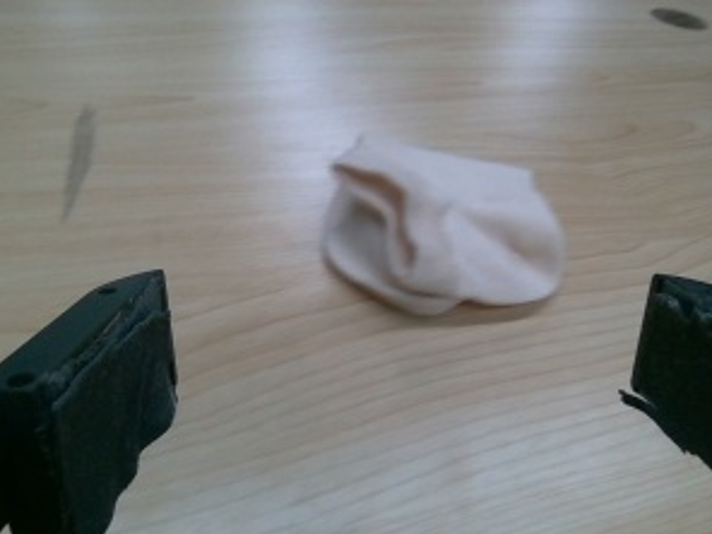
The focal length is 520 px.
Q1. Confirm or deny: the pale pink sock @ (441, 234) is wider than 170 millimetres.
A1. No.

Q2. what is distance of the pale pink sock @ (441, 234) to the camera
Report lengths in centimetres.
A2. 18.8 centimetres.

